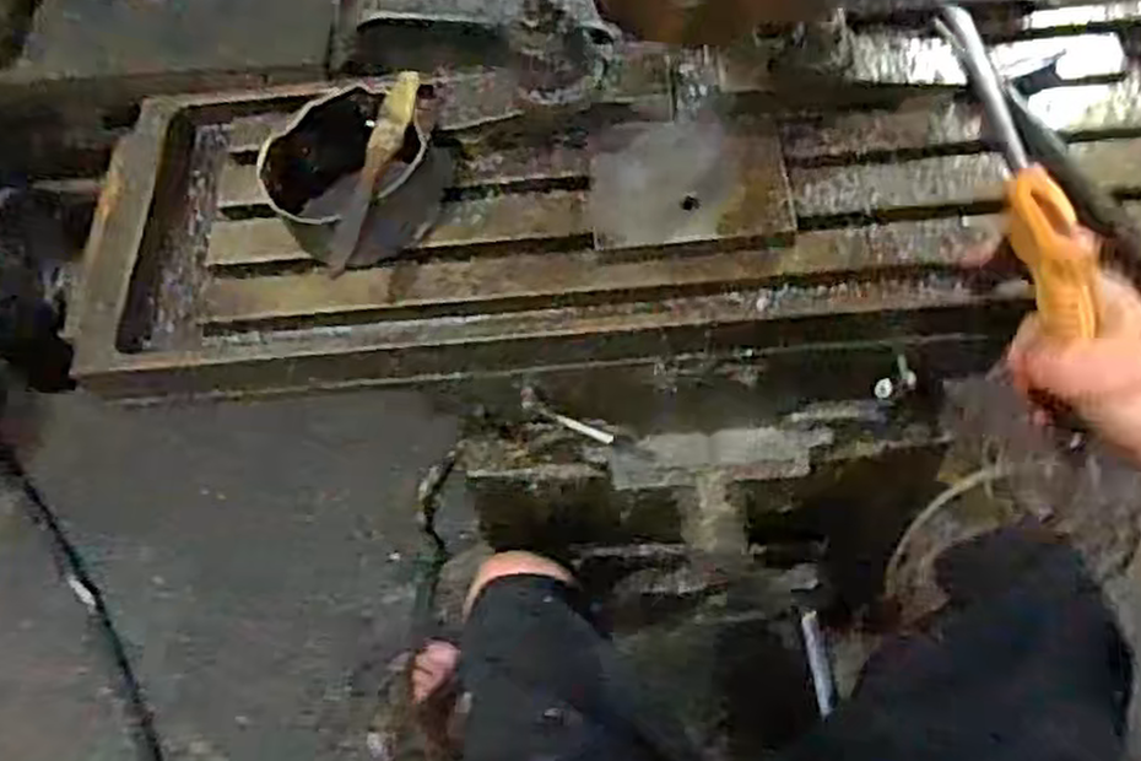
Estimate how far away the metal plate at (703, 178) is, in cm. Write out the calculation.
Edges: (586, 200), (789, 184)
Physical size across the view ≈ 13.4 cm
Size in the image = √((789 - 586)² + (200 - 184)²) = 204 px
Focal length ≈ 920 px
Depth = focal length × physical size / size in the image = 920 × 13.4 / 204 = 60.4 cm
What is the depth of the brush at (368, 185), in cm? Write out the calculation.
Edges: (413, 71), (334, 276)
Physical size across the view ≈ 13.8 cm
Size in the image = √((413 - 334)² + (276 - 71)²) = 220 px
Depth = focal length × physical size / size in the image = 920 × 13.8 / 220 = 57.7 cm
